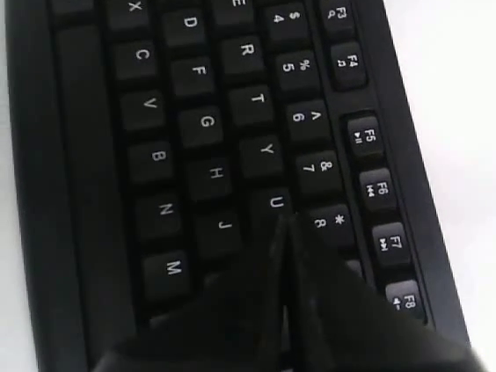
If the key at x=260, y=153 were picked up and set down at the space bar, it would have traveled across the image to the left.
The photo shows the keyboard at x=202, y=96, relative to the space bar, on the right.
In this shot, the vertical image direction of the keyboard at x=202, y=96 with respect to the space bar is up.
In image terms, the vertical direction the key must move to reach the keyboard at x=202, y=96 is up.
